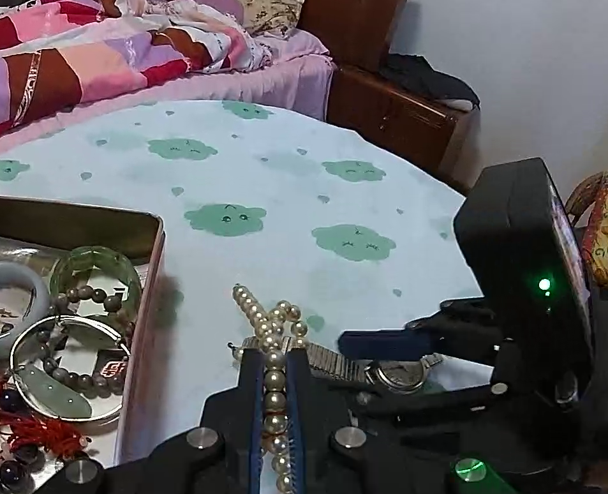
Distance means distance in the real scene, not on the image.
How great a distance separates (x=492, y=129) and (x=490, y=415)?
1.764 m

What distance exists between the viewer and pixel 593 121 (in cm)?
130.2

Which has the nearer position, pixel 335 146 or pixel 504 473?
pixel 504 473

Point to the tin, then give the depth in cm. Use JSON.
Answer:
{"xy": [138, 329], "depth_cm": 16.1}

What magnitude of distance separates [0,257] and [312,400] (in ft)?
0.814

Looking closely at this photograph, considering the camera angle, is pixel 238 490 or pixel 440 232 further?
pixel 440 232

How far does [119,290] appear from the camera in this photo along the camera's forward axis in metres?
0.229

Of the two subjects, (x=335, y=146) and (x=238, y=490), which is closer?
(x=238, y=490)

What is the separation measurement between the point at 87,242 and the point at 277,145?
0.817ft

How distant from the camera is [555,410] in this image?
0.106 m

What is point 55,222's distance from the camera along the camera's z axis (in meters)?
0.225

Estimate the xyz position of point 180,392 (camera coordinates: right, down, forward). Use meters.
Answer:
(-0.065, 0.077, 0.192)

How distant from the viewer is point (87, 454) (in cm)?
14.5

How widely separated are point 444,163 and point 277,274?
1369 mm

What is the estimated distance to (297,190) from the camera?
371mm

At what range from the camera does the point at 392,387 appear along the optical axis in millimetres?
218

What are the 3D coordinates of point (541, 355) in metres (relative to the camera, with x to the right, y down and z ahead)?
(0.076, 0.033, 0.104)

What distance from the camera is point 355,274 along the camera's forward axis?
0.981 ft
